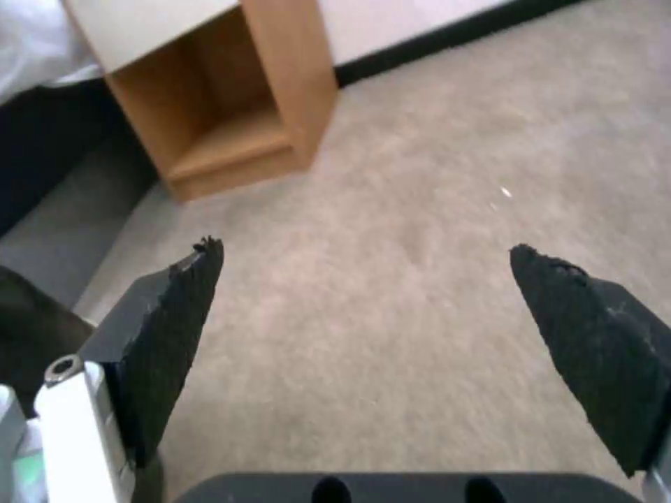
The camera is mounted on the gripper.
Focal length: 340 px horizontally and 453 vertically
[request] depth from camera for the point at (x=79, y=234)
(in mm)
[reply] 829 millimetres.
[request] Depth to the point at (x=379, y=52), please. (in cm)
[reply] 90.6 centimetres.
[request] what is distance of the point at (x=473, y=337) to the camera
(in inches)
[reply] 15.0 inches.
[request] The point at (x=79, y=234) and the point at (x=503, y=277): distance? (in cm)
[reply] 93.3 centimetres.
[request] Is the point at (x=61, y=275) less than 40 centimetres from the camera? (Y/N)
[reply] N.
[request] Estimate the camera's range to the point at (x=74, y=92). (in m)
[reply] 0.769 metres.
